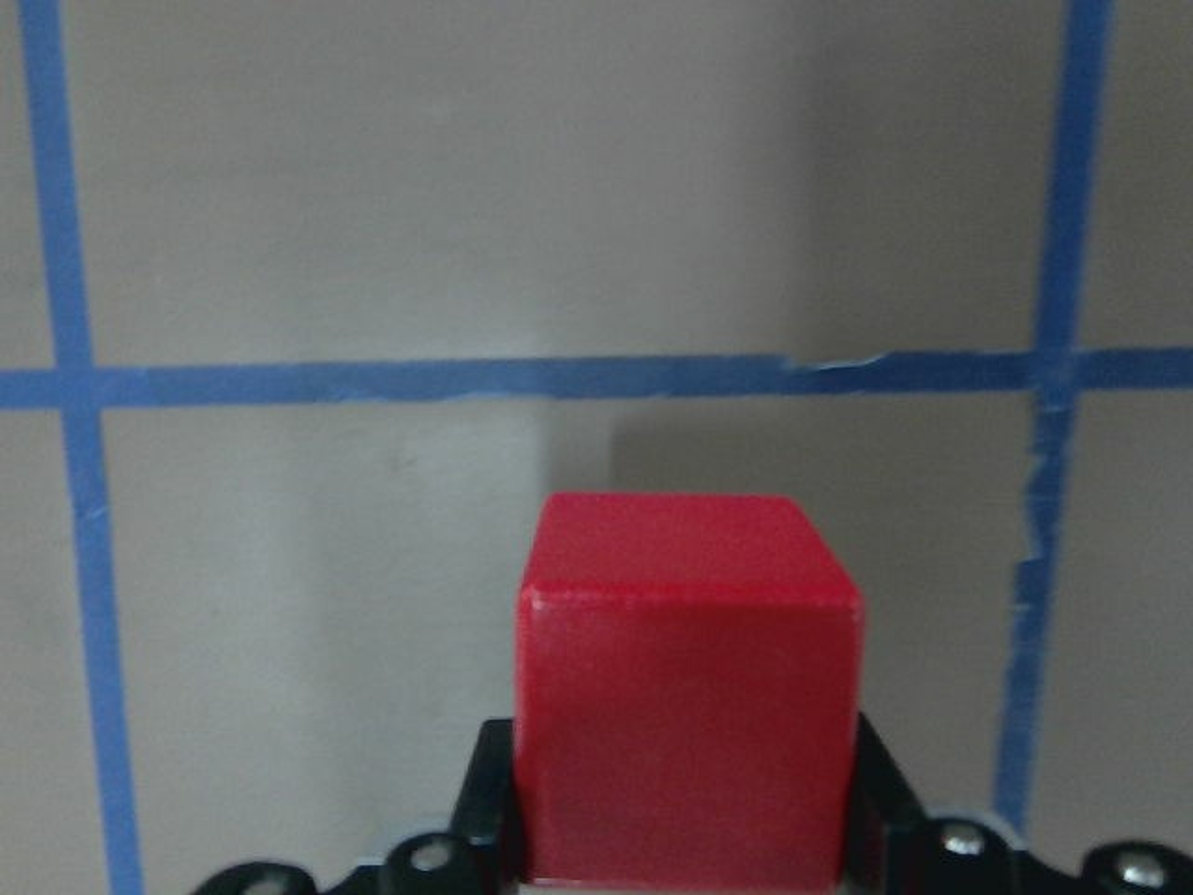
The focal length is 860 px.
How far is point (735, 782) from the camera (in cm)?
12.8
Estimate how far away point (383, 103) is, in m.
0.203
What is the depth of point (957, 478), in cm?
21.3
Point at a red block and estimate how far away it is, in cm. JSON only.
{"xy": [690, 623], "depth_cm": 12.5}
